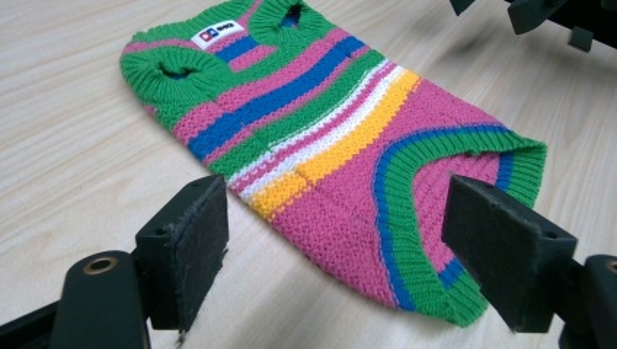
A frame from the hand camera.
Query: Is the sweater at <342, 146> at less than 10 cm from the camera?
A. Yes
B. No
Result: B
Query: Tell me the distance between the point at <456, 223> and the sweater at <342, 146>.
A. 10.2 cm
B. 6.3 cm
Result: A
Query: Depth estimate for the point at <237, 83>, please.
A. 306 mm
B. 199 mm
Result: B
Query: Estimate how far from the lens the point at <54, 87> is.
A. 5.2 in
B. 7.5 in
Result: B
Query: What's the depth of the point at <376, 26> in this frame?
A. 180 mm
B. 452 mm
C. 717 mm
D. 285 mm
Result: D
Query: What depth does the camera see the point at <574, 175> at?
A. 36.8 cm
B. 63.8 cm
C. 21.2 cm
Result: C
